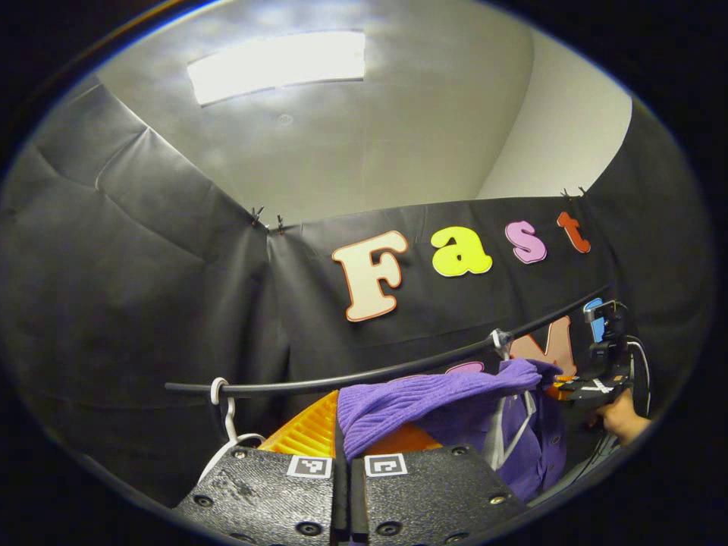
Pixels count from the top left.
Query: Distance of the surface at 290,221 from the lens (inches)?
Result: Approximately 39.1 in
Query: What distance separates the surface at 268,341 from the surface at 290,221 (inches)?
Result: Approximately 24.2 in
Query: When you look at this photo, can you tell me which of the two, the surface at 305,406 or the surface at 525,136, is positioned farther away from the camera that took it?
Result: The surface at 525,136
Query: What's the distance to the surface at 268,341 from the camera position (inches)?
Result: Approximately 23.5 in
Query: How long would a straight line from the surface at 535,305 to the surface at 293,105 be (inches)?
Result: Approximately 71.7 in
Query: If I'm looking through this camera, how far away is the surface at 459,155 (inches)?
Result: Approximately 70.2 in
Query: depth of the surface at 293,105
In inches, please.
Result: Approximately 47.3 in
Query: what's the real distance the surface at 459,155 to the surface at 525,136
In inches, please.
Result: Approximately 26.4 in
